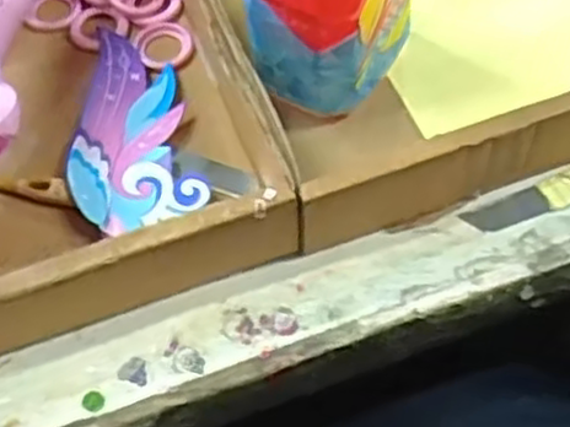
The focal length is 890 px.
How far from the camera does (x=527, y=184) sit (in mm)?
497

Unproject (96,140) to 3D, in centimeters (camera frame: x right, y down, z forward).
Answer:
(-10.9, -4.2, 50.4)

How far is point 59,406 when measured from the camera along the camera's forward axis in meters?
0.439

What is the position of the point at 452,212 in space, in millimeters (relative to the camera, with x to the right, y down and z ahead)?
(92, -1, 493)

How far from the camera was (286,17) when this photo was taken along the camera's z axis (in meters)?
0.451

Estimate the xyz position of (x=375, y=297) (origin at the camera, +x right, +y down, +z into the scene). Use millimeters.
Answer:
(47, 43, 467)

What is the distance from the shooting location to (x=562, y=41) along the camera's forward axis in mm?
557

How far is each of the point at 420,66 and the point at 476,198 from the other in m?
0.095

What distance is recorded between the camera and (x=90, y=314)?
454 mm

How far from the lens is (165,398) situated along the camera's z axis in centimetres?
44.1

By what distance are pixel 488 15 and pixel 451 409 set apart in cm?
24.8

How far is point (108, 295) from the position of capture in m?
0.446

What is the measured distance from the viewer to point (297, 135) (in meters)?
0.505

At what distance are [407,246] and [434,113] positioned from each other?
91 mm

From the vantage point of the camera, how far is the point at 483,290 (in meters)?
0.468

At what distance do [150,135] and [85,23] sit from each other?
10.7 cm
